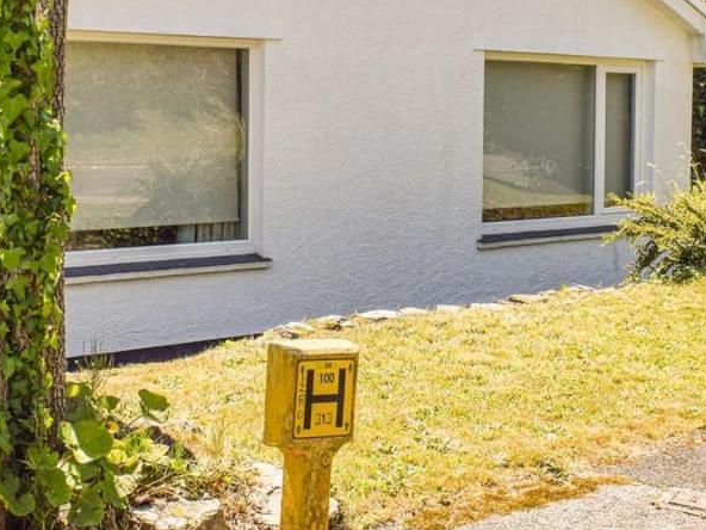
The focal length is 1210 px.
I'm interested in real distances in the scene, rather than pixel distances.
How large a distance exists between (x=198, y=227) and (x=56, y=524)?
5312mm

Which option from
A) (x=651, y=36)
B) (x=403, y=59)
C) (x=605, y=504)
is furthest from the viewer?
(x=651, y=36)

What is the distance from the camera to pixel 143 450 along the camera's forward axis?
510 cm

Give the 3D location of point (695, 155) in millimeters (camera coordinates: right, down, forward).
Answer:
(4071, -1321, 14929)

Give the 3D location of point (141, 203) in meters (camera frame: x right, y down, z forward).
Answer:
(-1.65, -0.48, 9.37)

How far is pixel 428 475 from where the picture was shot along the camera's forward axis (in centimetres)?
583

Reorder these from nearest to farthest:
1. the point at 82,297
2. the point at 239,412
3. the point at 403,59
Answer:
the point at 239,412 < the point at 82,297 < the point at 403,59

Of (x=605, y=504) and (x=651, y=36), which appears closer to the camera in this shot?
(x=605, y=504)

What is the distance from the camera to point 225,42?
31.4 ft

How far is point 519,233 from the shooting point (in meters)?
11.9

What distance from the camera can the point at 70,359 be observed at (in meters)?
8.82

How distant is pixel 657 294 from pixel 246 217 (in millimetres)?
3370

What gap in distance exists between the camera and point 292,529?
4.56 metres

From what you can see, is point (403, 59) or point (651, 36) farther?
point (651, 36)

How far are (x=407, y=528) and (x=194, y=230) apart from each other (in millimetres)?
4930

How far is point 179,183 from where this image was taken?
9589 millimetres

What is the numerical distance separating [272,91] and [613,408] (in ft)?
13.4

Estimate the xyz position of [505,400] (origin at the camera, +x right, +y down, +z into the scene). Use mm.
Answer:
(855, 764, 7119)

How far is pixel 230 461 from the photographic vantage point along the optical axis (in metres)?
5.43

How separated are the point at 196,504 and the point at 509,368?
3.40 metres

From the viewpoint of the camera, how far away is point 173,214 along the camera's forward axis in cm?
958

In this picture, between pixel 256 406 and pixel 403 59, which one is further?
pixel 403 59

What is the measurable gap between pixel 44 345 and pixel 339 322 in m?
4.58
